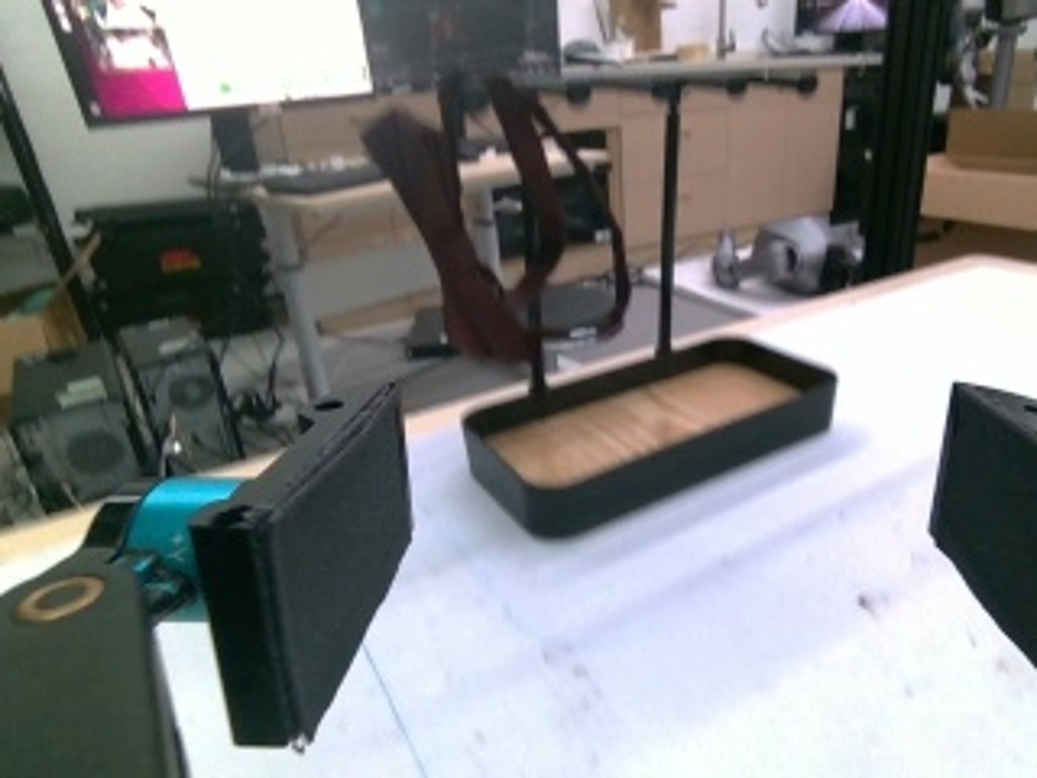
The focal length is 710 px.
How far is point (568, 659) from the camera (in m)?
0.258
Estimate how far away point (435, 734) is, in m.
0.231
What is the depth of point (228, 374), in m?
2.289
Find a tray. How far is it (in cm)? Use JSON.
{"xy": [591, 448], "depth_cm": 37.9}
